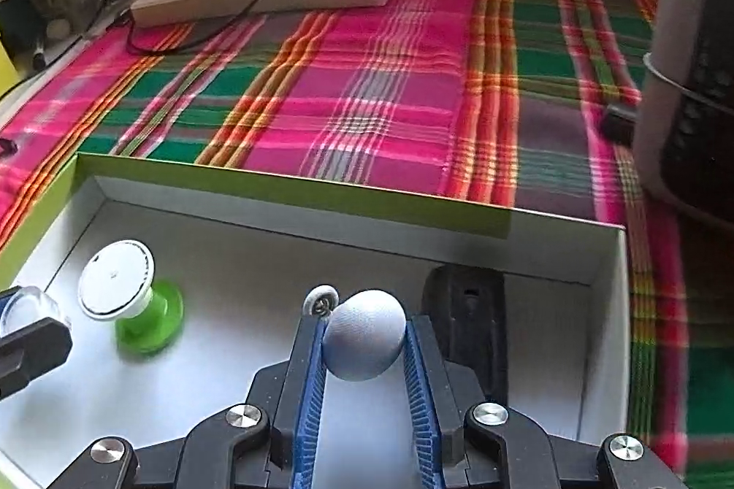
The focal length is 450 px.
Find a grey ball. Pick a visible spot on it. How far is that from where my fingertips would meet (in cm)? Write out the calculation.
Where the fingertips would meet: at (363, 340), depth ≈ 12.9 cm
Grey ball: at (364, 334), depth ≈ 10.8 cm
Ahead = object depth - fingertip depth = 10.8 - 12.9 = -2.1 cm
Right of the fingertips ≈ 0.0 cm
Down from the fingertips ≈ -0.7 cm
Total distance = √(ahead² + right² + down²) = √((-2.1)² + 0.0² + (-0.7)²) = 2.2 cm
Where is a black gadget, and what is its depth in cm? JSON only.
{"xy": [466, 322], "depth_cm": 12.7}
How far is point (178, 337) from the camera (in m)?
0.159
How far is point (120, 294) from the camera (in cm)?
13.7
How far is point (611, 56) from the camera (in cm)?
24.6
